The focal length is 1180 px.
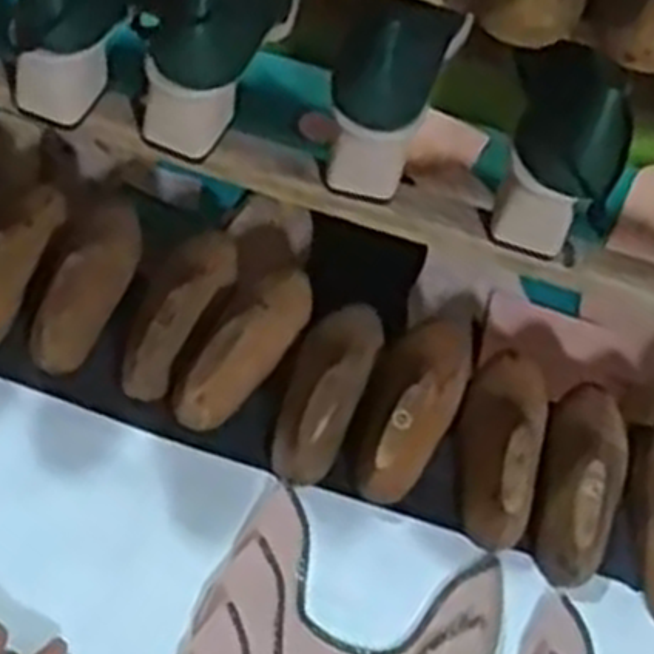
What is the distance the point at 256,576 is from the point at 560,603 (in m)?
0.185

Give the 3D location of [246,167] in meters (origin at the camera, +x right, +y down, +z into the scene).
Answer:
(-0.052, -0.102, 0.751)

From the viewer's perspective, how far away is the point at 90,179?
3.416 ft

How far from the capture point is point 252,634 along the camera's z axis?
69.3 centimetres

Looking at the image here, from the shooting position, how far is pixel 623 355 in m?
0.998

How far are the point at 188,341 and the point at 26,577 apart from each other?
0.585 feet

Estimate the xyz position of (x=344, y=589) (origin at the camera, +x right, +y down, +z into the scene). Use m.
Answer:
(0.010, 0.158, 0.722)

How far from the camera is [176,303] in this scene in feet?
2.453

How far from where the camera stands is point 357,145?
2.388 ft

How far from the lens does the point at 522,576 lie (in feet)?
2.416

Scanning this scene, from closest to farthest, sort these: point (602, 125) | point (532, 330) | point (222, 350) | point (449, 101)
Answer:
point (602, 125)
point (222, 350)
point (532, 330)
point (449, 101)

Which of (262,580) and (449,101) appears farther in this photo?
(449,101)

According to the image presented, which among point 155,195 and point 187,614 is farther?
point 155,195

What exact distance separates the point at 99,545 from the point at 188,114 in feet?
0.883

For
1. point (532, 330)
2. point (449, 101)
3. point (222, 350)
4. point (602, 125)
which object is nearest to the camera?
point (602, 125)

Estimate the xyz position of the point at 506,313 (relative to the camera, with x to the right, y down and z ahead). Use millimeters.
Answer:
(150, -12, 999)

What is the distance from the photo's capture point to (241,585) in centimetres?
70.9

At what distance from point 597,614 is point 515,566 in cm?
5.5

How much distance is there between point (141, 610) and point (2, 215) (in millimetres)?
298

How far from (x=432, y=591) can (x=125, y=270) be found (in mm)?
291

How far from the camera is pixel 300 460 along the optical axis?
72.0cm

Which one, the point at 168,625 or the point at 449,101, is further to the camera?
the point at 449,101

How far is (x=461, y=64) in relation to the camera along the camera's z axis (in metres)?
1.137
